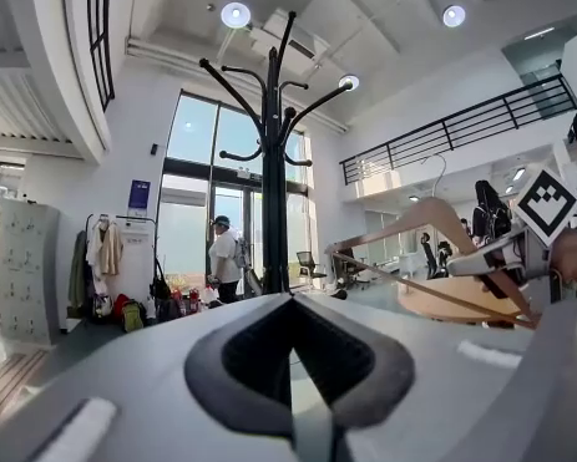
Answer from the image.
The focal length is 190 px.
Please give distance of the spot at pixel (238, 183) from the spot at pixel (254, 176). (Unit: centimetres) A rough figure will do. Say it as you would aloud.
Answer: Forty-six centimetres.
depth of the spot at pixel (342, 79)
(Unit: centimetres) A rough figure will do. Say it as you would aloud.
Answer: Three hundred forty-nine centimetres.
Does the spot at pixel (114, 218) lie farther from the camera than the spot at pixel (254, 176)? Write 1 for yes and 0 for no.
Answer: 0
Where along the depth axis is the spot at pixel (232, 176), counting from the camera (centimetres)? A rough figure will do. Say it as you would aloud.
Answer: Three hundred eighty-one centimetres.
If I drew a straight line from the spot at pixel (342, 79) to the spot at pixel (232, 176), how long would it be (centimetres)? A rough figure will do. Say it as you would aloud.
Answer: Three hundred fifty-two centimetres.
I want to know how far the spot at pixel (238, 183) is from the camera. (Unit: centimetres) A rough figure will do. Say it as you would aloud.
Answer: Three hundred eighty-nine centimetres.
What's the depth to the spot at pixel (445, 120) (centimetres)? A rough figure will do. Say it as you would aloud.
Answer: Two hundred ninety-eight centimetres.
